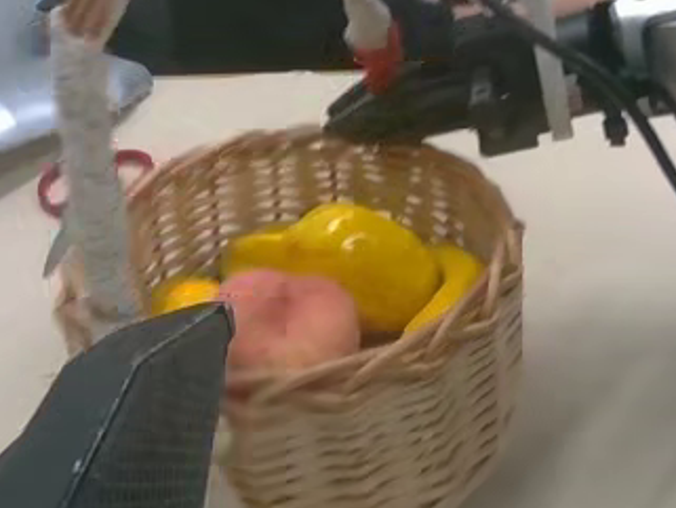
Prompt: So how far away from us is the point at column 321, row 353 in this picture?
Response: 31.6 cm

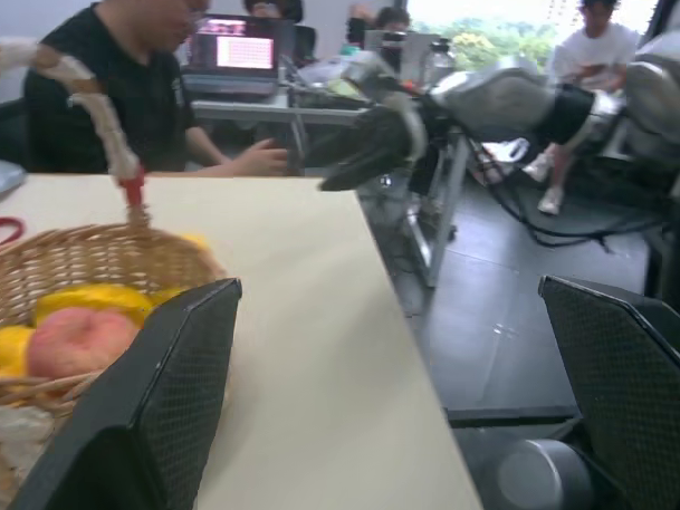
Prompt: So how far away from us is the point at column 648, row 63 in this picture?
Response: 33.1 cm

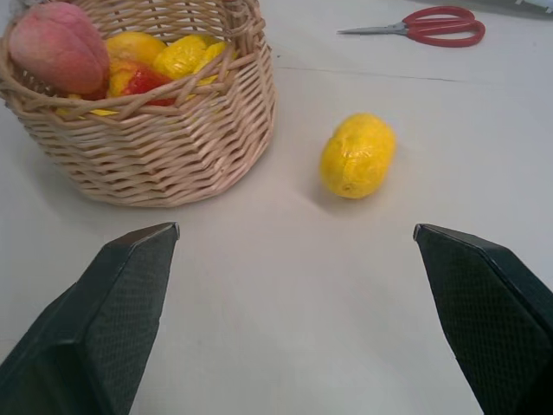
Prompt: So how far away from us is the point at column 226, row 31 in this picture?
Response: 33.4 cm

